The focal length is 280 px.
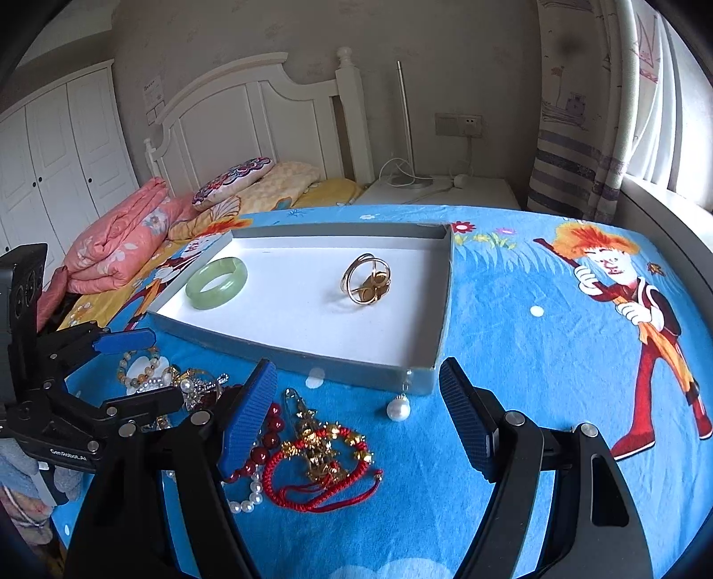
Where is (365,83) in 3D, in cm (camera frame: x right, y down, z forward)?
(2.3, -79.3, 81.0)

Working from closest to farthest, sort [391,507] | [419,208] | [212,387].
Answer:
[391,507], [212,387], [419,208]

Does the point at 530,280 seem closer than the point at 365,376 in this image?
No

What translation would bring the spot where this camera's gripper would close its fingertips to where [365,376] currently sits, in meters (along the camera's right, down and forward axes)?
(0.003, 0.012, 0.030)

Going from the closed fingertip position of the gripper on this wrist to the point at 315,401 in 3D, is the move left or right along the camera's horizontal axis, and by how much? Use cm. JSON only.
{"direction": "left", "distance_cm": 2.9}

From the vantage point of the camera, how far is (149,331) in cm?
18.4

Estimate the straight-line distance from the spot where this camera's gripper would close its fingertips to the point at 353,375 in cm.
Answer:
3.6

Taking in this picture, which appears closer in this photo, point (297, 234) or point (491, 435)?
point (491, 435)

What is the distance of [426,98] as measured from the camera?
78.4 cm

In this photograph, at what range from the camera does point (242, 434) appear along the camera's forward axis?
0.07 m

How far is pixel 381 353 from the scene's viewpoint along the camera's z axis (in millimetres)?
189

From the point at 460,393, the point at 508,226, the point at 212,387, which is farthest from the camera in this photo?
the point at 508,226

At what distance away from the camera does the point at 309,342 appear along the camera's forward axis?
0.684 feet

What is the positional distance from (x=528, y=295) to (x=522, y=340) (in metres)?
0.06

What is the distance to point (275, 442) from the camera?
0.14m

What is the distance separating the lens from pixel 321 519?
10.9 cm

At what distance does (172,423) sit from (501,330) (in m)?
0.27

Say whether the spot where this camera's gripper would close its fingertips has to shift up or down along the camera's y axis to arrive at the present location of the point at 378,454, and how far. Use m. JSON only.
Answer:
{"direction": "down", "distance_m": 0.053}

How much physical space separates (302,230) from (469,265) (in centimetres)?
19.1

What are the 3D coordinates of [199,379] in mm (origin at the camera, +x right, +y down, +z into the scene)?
(-129, 68, 188)

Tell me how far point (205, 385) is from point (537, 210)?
0.81 metres

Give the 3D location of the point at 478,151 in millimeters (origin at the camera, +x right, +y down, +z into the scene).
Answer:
(442, -530, 846)

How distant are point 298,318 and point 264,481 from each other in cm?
13.8

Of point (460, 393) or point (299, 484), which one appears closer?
point (460, 393)

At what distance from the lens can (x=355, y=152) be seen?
970 millimetres

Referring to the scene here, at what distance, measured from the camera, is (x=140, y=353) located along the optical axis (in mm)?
228

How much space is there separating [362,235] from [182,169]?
64.36 inches
